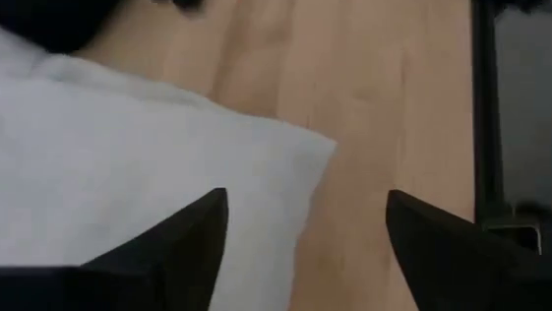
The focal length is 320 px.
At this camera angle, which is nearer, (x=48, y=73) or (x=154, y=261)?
(x=154, y=261)

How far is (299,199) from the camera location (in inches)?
8.61

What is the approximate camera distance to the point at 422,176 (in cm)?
22.1

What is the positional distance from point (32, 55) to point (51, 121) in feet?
0.19

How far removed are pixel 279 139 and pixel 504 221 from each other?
0.15 metres

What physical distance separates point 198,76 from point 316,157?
0.368ft

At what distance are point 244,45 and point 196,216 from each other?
0.20m

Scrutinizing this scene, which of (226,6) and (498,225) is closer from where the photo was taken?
(498,225)

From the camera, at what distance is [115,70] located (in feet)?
0.83

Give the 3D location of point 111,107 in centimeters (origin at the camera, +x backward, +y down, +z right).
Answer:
(-23.6, -3.5, -12.0)

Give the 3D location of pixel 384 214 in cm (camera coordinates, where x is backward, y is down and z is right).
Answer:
(-21.4, 4.0, 7.4)

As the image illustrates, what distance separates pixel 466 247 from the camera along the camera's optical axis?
0.07 m

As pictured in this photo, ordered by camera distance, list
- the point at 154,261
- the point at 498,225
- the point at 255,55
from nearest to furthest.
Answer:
1. the point at 154,261
2. the point at 498,225
3. the point at 255,55

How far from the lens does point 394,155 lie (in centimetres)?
22.7

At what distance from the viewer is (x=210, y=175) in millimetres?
224

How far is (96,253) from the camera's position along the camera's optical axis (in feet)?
0.69

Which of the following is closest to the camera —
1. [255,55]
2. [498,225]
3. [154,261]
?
[154,261]

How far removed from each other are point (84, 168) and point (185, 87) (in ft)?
0.30

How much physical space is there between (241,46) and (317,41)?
2.42 inches

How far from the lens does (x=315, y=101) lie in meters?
0.24

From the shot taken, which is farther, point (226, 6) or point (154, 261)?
point (226, 6)

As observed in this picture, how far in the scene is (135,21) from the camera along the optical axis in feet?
0.87

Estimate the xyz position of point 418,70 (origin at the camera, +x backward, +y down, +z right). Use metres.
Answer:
(-0.247, -0.068, 0.113)
